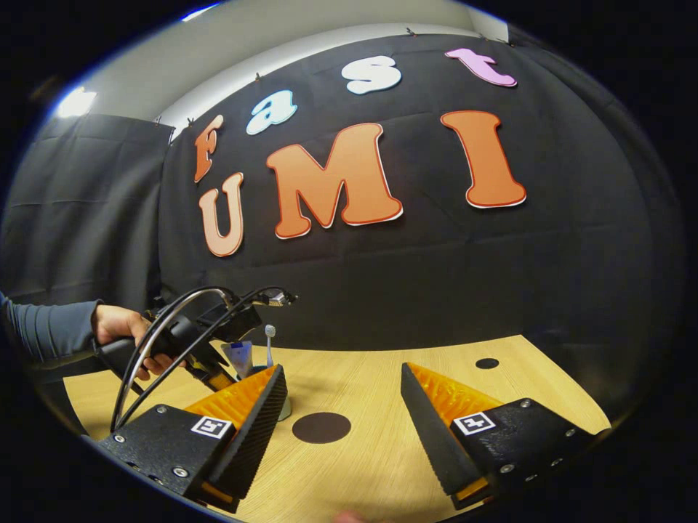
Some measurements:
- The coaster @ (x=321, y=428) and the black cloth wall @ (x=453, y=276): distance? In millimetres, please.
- About 438 mm
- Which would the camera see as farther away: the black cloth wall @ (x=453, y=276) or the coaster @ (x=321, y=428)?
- The black cloth wall
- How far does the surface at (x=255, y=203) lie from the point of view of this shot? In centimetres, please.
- About 68.1 cm
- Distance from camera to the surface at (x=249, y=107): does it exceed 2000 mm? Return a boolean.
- False
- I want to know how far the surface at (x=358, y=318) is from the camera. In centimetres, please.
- About 60.0 cm
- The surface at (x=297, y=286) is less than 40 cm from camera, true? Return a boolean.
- False
